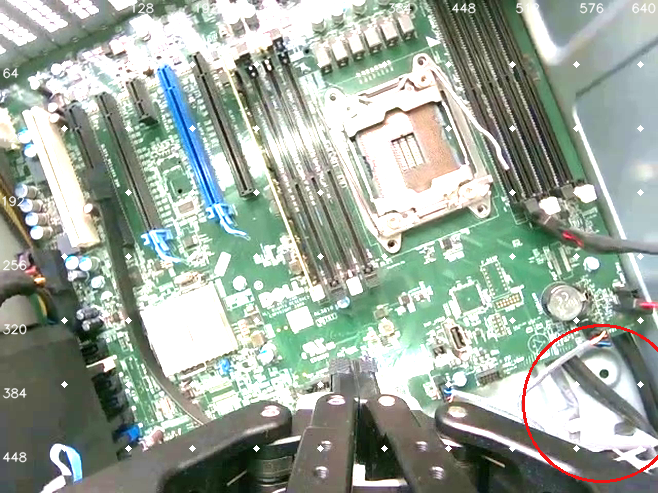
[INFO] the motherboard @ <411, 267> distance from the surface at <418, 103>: 9.6 centimeters
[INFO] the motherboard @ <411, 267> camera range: 23.9 centimeters
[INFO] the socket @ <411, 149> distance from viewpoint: 23.7 centimeters
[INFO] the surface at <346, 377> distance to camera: 13.9 centimeters
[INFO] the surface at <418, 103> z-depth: 23.3 centimeters
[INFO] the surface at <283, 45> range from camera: 23.0 centimeters
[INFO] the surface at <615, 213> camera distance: 22.6 centimeters
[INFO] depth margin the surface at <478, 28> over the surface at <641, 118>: 5.0 centimeters
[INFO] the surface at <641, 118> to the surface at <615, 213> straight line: 6.0 centimeters
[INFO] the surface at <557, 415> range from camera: 25.0 centimeters
